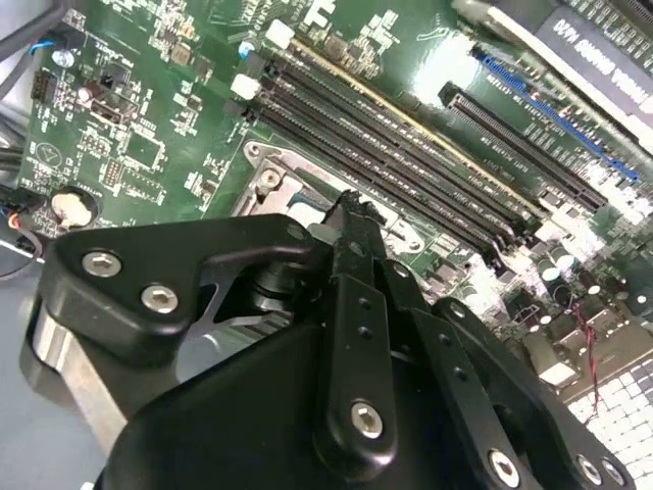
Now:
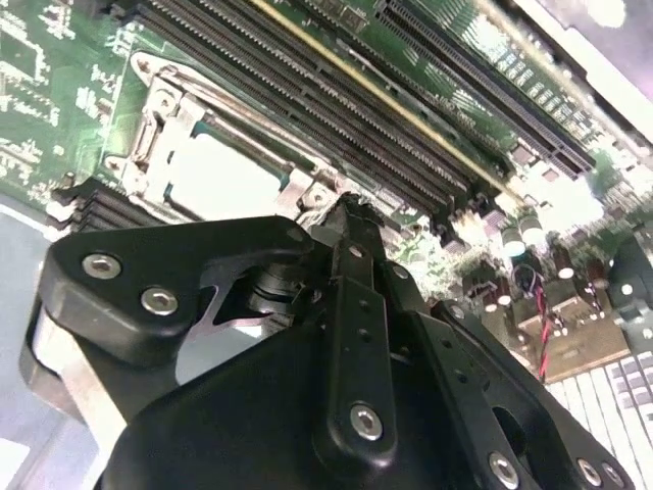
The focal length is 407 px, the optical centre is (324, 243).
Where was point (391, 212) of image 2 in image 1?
[446, 255]
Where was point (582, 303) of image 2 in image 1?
[609, 314]
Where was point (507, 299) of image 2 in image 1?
[548, 318]
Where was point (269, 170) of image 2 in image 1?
hidden
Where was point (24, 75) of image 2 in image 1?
[143, 165]
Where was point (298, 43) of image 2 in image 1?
[383, 128]
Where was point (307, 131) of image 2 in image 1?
[386, 194]
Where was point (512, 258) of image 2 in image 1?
[549, 282]
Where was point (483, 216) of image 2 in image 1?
[530, 248]
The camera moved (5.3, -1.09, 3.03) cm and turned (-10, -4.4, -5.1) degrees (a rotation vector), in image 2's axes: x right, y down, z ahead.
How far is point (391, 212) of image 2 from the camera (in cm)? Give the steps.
In image 1: (446, 255)
Lens distortion: small
With the camera's turn undone = (446, 255) rotated by (10, 4.4, 5.1) degrees = (484, 196)
Parallax in x = 484 − 391 = 93 px
Pixels from centre = 484 − 324 = 160 px
Depth = (focal length × move right − pixels from centre × move ahead) / parallax = (407 × 5.3 − 160 × 3.03) / 93 = (2157.1 − 484.8) / 93 = 1672.3 / 93 = 18.0 cm
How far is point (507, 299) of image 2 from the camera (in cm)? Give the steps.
In image 1: (548, 318)
Lens distortion: small
With the camera's turn undone = (548, 318) rotated by (10, 4.4, 5.1) degrees = (580, 269)
Parallax in x = 580 − 507 = 73 px
Pixels from centre = 580 − 324 = 256 px
Depth = (focal length × move right − pixels from centre × move ahead) / parallax = (407 × 5.3 − 256 × 3.03) / 73 = (2157.1 − 775.68) / 73 = 1381.42 / 73 = 18.9 cm
